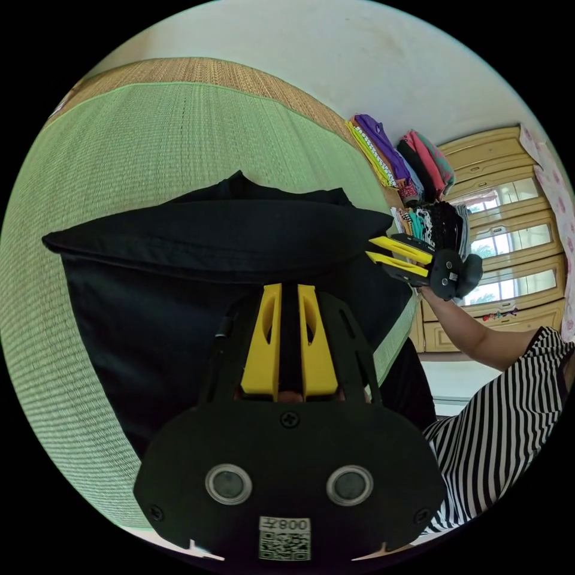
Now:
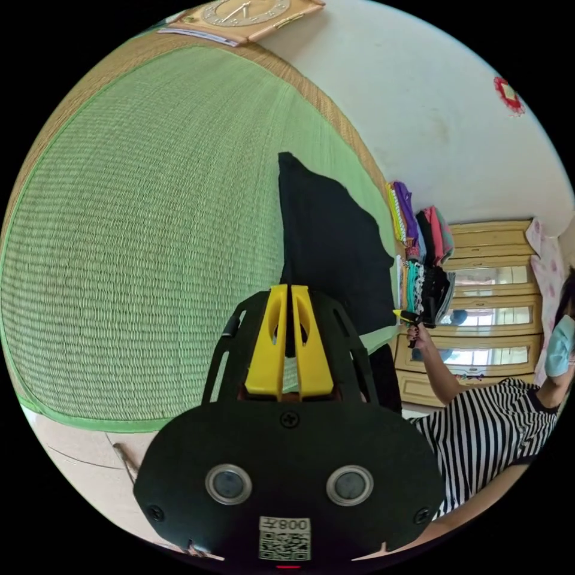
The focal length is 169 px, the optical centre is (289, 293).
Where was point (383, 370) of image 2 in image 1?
[407, 375]
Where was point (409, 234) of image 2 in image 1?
[398, 175]
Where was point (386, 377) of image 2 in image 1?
[412, 381]
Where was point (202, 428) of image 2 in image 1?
on the gripper
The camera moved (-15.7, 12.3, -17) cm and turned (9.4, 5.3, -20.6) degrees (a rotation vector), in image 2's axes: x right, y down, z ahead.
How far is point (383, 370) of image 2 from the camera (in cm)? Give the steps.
In image 1: (407, 375)
Lens distortion: too large to triangulate
Estimated depth ≈ 54.4 cm
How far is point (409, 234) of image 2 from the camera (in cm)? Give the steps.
In image 1: (398, 175)
Lens distortion: too large to triangulate
Estimated depth ≈ 83.7 cm
